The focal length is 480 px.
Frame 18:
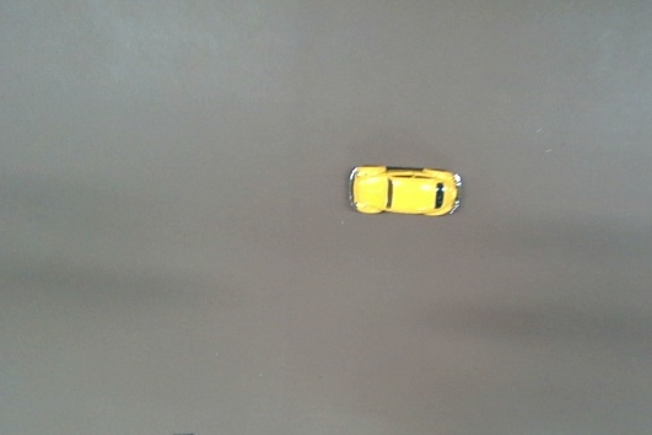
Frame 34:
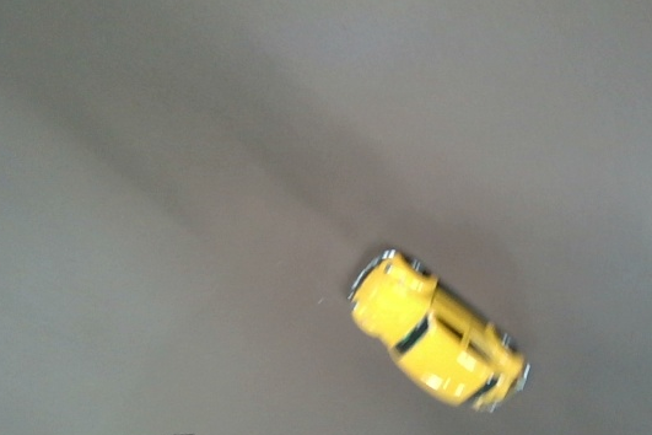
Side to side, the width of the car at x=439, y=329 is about 5.3 cm.
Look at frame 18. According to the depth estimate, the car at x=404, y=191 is 46.4 cm from the camera.
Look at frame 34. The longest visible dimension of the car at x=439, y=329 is 11.0 cm.
